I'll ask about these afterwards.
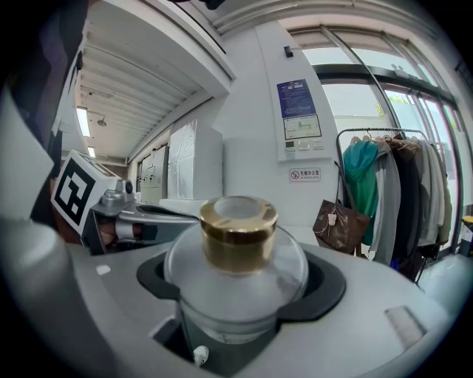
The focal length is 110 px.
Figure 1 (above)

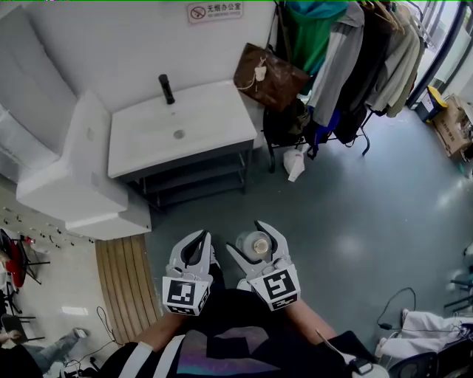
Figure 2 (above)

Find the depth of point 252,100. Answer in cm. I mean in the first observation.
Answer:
104.7 cm.
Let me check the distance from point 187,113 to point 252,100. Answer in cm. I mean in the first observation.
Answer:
121.5 cm.
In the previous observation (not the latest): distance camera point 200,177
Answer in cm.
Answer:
86.9 cm.
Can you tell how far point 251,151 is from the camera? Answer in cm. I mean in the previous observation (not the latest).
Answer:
103.3 cm.
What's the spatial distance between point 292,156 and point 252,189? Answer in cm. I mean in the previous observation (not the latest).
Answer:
44.6 cm.
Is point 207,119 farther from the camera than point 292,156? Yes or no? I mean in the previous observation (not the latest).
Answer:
Yes.
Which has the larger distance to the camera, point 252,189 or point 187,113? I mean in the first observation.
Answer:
Point 187,113.
